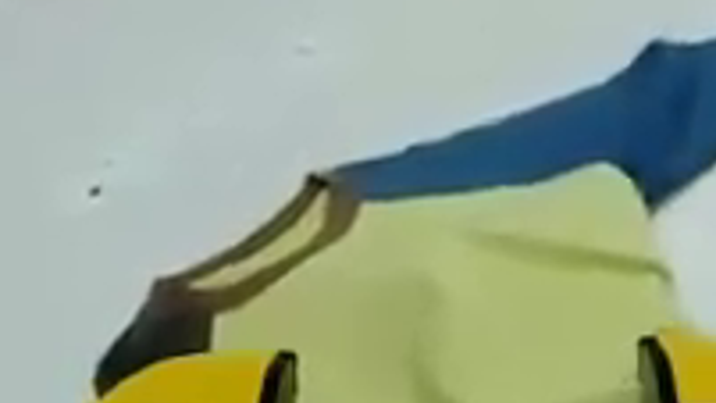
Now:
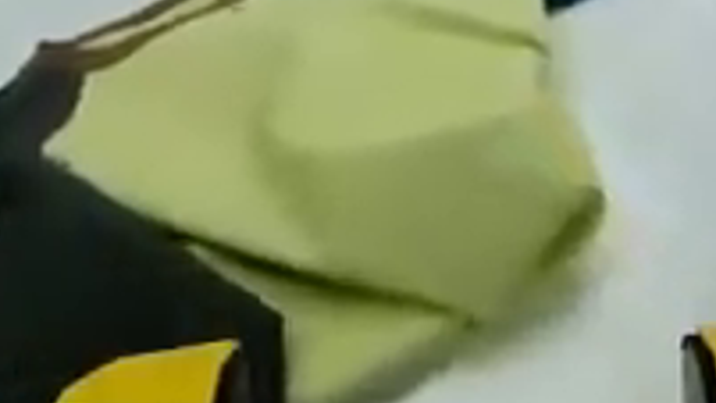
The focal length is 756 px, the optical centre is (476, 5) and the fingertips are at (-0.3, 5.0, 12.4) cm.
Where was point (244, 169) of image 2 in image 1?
out of view
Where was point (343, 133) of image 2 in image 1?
[507, 385]
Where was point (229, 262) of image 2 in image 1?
out of view
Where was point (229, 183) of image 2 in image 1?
out of view
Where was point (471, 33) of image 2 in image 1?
[599, 265]
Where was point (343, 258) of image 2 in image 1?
out of view
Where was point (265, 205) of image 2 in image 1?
out of view
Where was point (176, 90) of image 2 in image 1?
[324, 342]
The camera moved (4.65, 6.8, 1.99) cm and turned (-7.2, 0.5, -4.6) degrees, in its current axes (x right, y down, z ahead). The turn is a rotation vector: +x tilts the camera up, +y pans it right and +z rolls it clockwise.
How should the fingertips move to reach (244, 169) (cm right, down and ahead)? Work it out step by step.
In image 1: out of view, so can't triangulate
Depth ≈ 27.0 cm
Right of the camera ≈ -8.7 cm
Down from the camera ≈ 6.2 cm
Offset = (right, down, depth) − fingertips = (-8.7, 6.2, 27.0) − (-0.3, 5.0, 12.4) = (-8.4, 1.2, 14.6) cm
Is that point where the fingertips would close? no
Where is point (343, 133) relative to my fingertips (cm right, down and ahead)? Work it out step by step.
In image 1: (507, 385)
Lens distortion: too large to triangulate
Depth ≈ 25.1 cm
Right of the camera = (x − centre x) × depth / focal length = (343 − 476) × 25.1 / 756 = -4.4 cm
Down from the camera = (y − centre y) × depth / focal length = (133 − 5) × 25.1 / 756 = 4.2 cm
Offset = (right, down, depth) − fingertips = (-4.4, 4.2, 25.1) − (-0.3, 5.0, 12.4) = (-4.1, -0.8, 12.7) cm
Is that point where the fingertips would close? no
